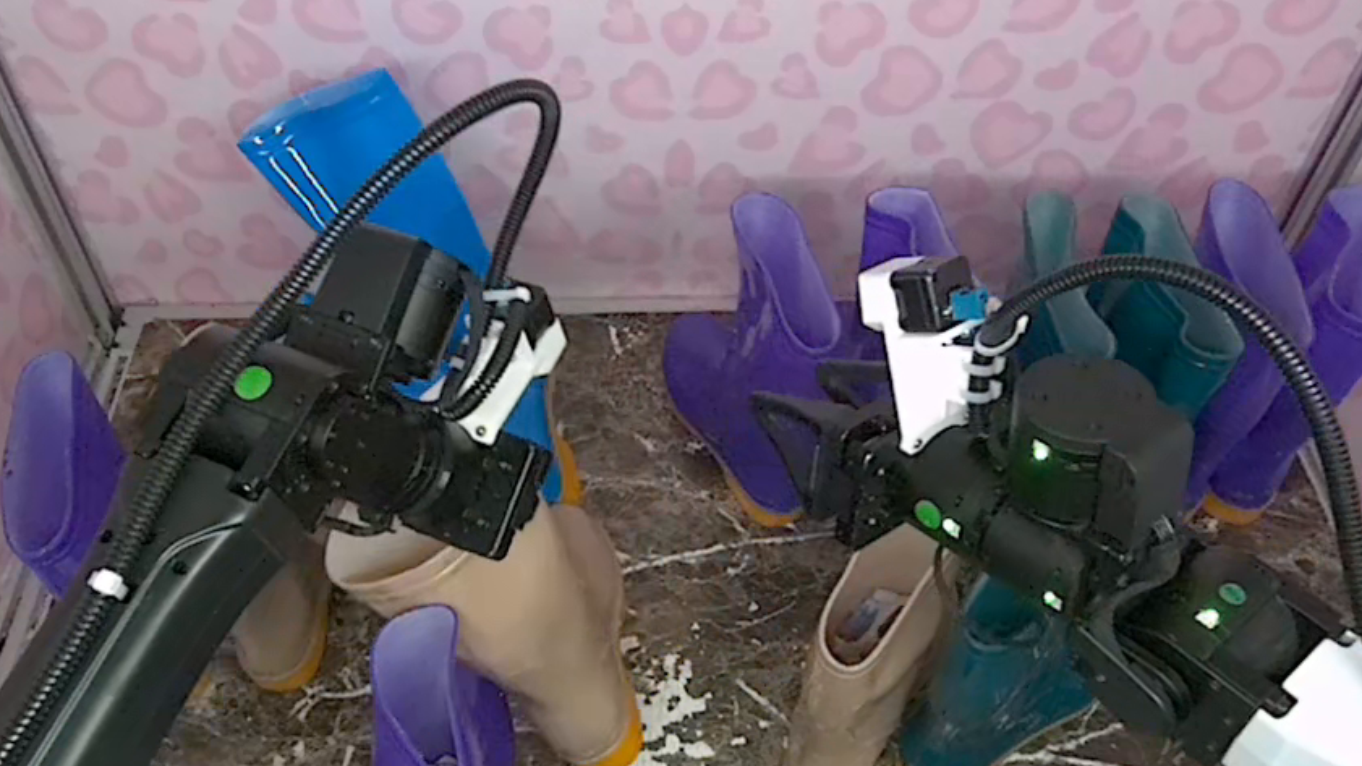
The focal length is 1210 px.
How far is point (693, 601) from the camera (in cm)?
102.3
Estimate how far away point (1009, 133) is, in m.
1.116
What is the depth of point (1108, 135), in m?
1.123
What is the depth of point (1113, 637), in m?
0.515
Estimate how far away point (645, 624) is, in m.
1.004
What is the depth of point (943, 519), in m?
0.591
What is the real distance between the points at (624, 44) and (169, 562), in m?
0.726
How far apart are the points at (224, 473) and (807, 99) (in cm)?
76.2
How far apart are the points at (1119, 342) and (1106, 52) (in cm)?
35.7
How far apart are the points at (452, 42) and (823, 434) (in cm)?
59.8
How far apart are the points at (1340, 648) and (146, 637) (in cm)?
47.4
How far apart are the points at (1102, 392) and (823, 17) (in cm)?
61.3
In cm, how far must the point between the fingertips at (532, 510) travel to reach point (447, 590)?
7.4
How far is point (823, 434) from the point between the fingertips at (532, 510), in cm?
20.9
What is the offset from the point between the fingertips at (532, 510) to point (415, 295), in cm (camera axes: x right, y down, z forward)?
-4.2, -11.5, -17.2
